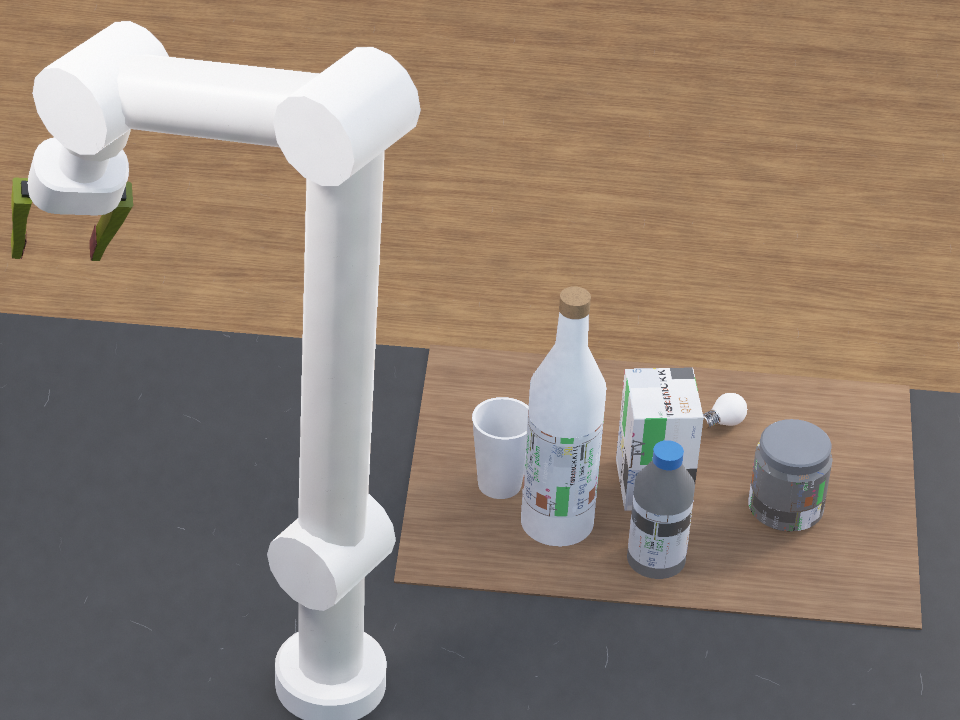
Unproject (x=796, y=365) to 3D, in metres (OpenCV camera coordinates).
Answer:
(0.491, 0.009, 4.264)

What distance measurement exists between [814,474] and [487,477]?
338 mm

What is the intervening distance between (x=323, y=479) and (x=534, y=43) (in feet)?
8.42

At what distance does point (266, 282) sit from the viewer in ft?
14.32

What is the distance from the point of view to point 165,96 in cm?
224.9

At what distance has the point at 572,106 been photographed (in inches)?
187.72

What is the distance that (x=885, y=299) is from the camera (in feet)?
14.43

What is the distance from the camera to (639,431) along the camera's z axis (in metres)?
2.79

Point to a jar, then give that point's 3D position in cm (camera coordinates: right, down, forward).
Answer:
(790, 475), at (31.7, 11.8, 280.1)

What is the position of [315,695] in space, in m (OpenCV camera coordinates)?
(-0.156, 0.319, 2.610)

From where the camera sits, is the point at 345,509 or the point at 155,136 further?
the point at 155,136

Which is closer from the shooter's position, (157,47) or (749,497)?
(157,47)

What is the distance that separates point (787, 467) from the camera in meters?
2.79

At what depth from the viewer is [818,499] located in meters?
2.83

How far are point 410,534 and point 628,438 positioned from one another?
0.805ft

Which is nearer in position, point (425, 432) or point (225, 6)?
point (425, 432)

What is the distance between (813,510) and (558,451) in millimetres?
291

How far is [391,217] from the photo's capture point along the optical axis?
4508mm
